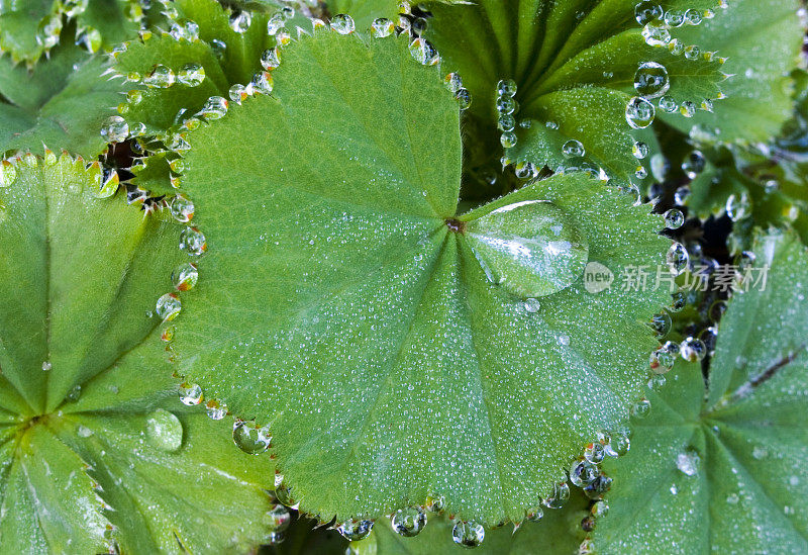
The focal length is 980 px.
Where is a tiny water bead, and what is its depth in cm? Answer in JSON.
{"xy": [528, 248], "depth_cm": 9.9}
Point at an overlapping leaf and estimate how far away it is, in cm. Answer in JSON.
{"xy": [403, 293], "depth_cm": 10.0}
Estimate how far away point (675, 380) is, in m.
0.115
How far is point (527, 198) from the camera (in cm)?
10.2
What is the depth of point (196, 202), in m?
0.095
